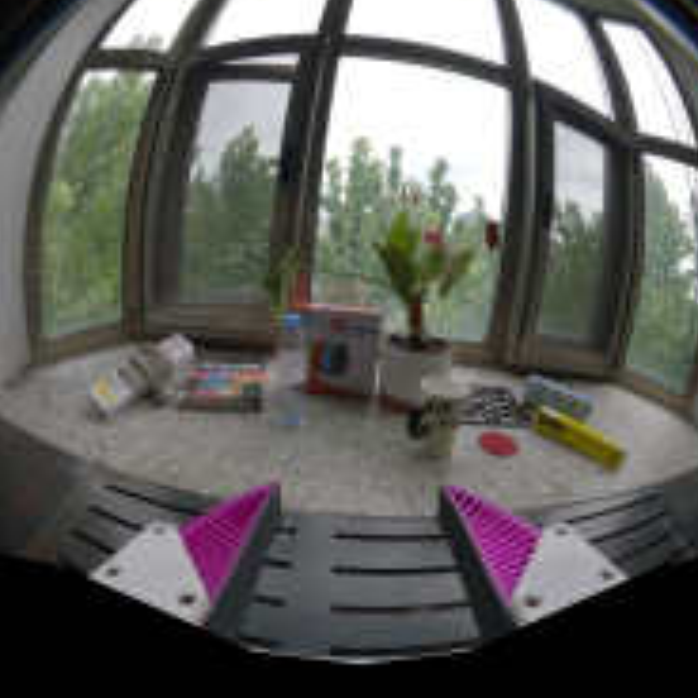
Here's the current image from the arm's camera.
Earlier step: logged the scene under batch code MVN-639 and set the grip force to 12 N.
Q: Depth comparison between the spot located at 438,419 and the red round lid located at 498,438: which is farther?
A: The red round lid
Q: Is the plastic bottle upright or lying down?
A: Upright
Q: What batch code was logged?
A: Batch code MVN-639
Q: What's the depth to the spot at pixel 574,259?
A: 1.016 m
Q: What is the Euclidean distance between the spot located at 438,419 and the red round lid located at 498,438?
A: 0.211 m
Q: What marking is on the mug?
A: The mug has dark lettering on its pale side.
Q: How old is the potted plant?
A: Can't tell from the photo
